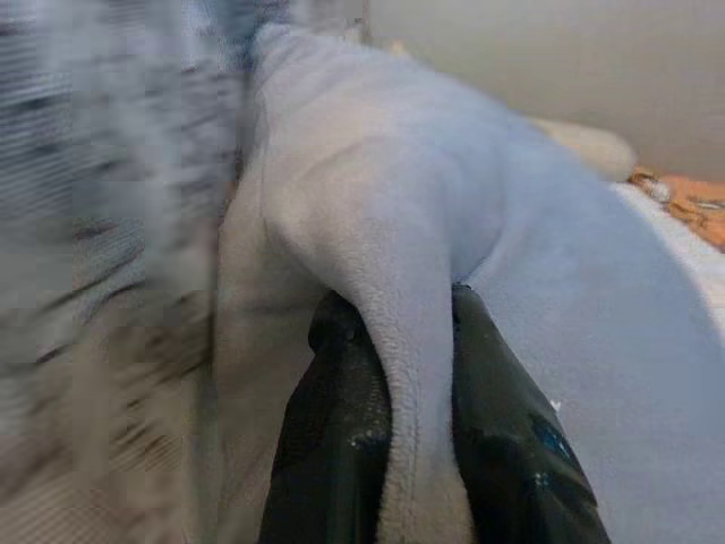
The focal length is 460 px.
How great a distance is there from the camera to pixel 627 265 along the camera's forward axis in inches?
4.67

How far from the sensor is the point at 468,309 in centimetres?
7.1

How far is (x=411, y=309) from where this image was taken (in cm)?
6.4

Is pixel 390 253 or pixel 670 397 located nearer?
pixel 390 253

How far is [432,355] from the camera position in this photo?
6.3 cm

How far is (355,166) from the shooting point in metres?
0.086

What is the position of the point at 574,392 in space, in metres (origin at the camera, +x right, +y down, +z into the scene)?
(0.047, 0.027, 0.105)

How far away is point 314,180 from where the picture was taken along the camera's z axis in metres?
0.087

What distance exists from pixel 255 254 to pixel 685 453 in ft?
0.332

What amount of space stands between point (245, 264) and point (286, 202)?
35 millimetres

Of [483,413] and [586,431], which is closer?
[483,413]

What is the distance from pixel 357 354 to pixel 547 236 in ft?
0.285

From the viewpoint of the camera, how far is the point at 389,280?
6.5cm

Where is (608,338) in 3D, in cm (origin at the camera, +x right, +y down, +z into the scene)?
(5.9, 1.6, 11.3)

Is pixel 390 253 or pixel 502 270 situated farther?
pixel 502 270

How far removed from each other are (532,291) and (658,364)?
0.032m

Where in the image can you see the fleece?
[475, 238]

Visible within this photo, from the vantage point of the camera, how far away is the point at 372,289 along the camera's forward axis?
0.212ft
